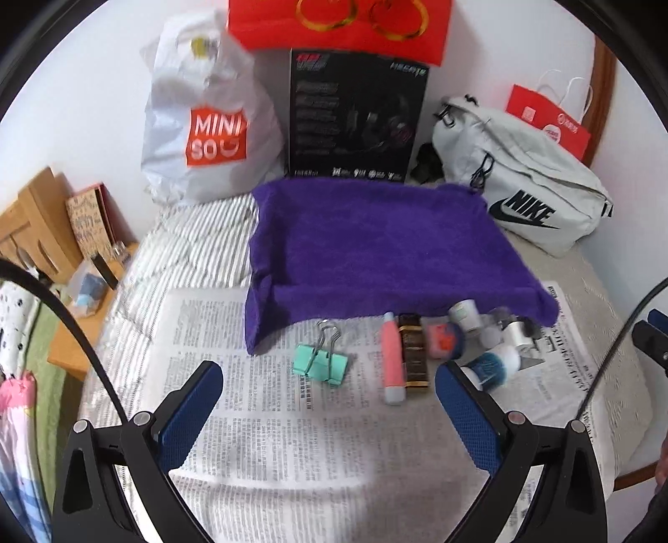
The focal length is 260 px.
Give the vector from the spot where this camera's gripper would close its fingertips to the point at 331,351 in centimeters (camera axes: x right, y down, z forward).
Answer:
(0.2, 1.9, 9.0)

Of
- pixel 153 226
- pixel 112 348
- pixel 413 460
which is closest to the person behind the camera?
pixel 413 460

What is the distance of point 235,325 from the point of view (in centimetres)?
23.1

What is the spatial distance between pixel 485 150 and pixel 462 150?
0.131 ft

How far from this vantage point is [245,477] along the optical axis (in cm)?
14.6

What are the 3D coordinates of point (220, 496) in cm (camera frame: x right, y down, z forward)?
(-8.2, 15.4, 13.1)

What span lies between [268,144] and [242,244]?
0.16 meters

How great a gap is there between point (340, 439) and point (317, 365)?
2.50 inches

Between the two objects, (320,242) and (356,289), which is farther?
(320,242)

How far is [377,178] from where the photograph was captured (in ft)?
1.38

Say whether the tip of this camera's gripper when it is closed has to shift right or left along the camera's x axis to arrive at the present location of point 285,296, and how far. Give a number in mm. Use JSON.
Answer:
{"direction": "left", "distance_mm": 37}

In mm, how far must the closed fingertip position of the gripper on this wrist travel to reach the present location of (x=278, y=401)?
92

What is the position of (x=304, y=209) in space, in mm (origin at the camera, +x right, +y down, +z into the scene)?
(-35, -112, 343)

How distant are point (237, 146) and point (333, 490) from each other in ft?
1.26

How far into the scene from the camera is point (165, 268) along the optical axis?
27.4cm

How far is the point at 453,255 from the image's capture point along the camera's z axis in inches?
12.14

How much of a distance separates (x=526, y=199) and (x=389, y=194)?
23.7 cm

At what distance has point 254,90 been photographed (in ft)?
0.75

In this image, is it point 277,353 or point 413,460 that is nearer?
point 413,460

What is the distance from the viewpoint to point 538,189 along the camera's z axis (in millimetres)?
293

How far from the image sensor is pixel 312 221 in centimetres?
33.1

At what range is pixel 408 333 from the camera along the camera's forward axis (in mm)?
228

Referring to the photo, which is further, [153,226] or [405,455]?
[153,226]

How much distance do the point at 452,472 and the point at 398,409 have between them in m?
0.07

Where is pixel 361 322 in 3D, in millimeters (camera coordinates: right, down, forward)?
(30, 30, 244)

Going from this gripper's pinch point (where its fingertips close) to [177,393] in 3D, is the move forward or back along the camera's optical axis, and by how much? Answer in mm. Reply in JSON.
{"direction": "back", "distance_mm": 55}

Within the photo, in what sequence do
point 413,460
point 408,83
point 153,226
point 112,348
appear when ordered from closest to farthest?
point 413,460 < point 112,348 < point 408,83 < point 153,226
